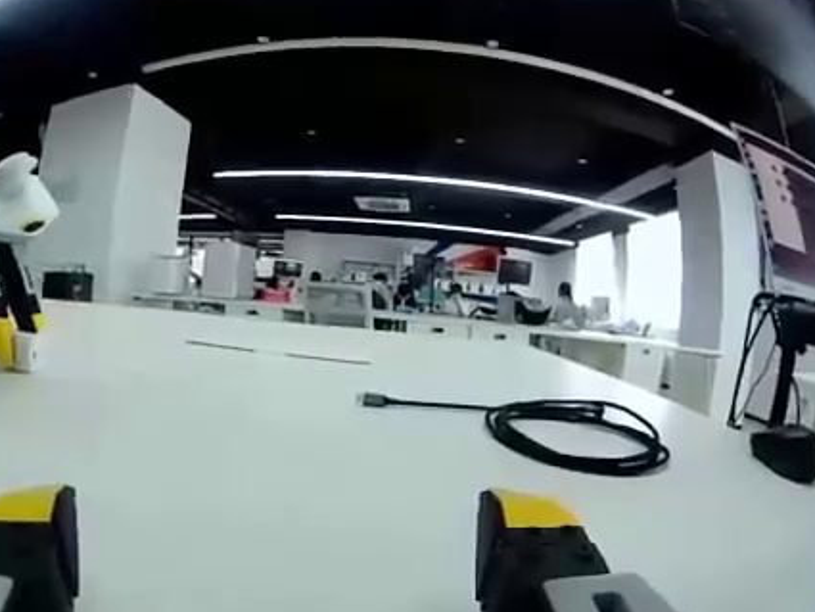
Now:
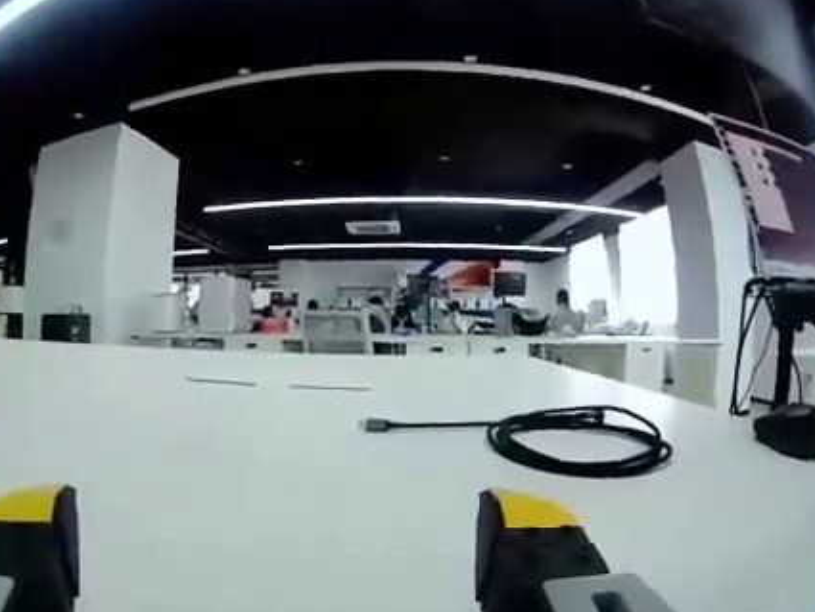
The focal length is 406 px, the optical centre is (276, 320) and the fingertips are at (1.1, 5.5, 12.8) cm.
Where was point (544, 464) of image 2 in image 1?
[541, 455]
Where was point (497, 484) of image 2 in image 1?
[496, 479]
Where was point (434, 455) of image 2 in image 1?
[431, 436]
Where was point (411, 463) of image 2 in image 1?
[409, 442]
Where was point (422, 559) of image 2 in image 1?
[413, 541]
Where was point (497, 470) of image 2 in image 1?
[494, 457]
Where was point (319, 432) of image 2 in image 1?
[318, 405]
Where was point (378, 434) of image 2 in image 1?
[376, 410]
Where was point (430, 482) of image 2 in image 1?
[427, 463]
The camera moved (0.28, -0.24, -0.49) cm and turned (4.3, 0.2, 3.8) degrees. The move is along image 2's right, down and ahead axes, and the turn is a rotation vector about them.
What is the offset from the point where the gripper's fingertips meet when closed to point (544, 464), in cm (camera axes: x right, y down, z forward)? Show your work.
In image 1: (541, 455)
Lens distortion: too large to triangulate
Depth ≈ 21.5 cm
Right of the camera ≈ 17.9 cm
Down from the camera ≈ 9.6 cm
Offset = (right, down, depth) − fingertips = (17.9, 9.6, 21.5) − (1.1, 5.5, 12.8) = (16.8, 4.1, 8.7) cm
If I closed now, would that point be between the fingertips? no
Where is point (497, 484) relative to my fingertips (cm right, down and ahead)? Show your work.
In image 1: (496, 479)
Lens distortion: too large to triangulate
Depth ≈ 20.8 cm
Right of the camera ≈ 13.6 cm
Down from the camera ≈ 10.1 cm
Offset = (right, down, depth) − fingertips = (13.6, 10.1, 20.8) − (1.1, 5.5, 12.8) = (12.5, 4.6, 8.0) cm
If I closed now, would that point be between the fingertips? no
